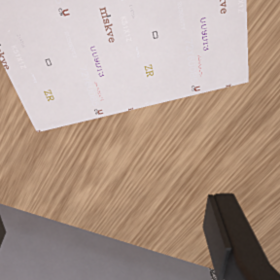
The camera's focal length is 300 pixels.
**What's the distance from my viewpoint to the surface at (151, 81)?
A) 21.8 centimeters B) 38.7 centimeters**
B

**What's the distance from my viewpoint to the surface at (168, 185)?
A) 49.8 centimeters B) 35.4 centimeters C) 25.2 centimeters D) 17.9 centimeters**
A

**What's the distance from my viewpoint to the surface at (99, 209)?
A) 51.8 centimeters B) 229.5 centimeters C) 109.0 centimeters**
A

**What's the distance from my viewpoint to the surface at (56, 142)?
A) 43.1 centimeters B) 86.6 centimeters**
A

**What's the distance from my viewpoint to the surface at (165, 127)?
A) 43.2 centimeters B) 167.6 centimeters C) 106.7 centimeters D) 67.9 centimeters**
A

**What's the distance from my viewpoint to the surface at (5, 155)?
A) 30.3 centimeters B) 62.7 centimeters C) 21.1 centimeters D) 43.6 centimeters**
D

